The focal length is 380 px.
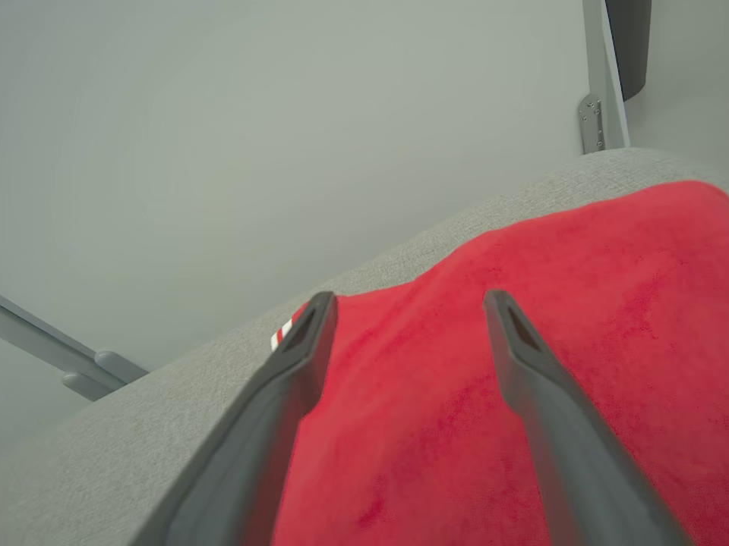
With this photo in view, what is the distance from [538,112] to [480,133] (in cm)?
8.9

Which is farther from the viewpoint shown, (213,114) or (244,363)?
(213,114)

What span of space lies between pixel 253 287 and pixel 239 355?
0.387 metres

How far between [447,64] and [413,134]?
3.80 inches

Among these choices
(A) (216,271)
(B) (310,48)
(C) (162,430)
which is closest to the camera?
(C) (162,430)

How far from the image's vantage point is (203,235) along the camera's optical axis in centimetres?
57.6

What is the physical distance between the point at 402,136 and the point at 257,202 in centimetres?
22.6

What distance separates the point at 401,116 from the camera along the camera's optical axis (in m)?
0.504

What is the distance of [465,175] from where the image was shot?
562 millimetres

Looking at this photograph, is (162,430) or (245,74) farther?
(245,74)

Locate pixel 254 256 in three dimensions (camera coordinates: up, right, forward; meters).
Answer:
(0.026, -0.171, 0.607)

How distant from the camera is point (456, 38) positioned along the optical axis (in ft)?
1.469

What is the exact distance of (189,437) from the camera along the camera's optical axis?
0.239 m

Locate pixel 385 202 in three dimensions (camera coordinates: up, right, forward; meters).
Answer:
(0.108, 0.033, 0.574)

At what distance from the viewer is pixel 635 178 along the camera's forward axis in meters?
0.245

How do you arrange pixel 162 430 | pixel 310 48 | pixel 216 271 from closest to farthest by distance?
pixel 162 430 < pixel 310 48 < pixel 216 271

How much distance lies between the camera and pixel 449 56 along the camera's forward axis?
18.16 inches

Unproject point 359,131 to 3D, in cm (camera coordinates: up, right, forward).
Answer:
(19.2, -0.6, 51.0)

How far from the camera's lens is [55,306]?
61.2cm

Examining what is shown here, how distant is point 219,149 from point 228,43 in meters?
0.128

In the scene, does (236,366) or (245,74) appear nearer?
(236,366)

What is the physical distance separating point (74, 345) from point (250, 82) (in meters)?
0.539

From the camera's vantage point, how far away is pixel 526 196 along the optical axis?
0.922 ft
